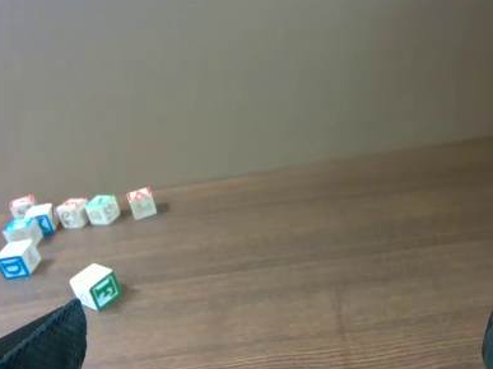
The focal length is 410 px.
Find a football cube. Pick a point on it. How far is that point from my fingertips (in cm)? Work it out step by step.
Where the fingertips would meet: at (284, 327), depth ~ 9.5 cm
Football cube: at (94, 284), depth ~ 38.9 cm
Ahead = object depth - fingertip depth = 38.9 - 9.5 = 29.4 cm
Right of the fingertips ~ -18.0 cm
Down from the fingertips ~ 6.8 cm
Distance = sqrt(ahead**2 + right**2 + down**2) = sqrt(29.4**2 + (-18.0)**2 + 6.8**2) = 35.1 cm
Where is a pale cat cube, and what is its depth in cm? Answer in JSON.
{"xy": [140, 197], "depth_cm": 55.0}
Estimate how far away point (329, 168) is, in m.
0.624
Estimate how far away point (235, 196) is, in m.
0.580
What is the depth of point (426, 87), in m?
0.624
